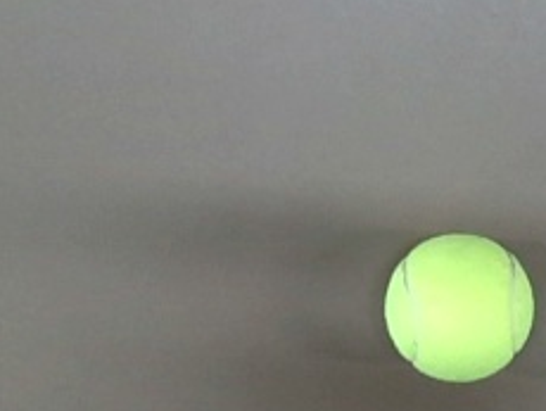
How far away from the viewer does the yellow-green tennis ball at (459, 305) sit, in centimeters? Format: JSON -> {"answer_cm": 39.0}
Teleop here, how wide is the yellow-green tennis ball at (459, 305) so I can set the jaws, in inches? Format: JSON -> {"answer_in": 2.5}
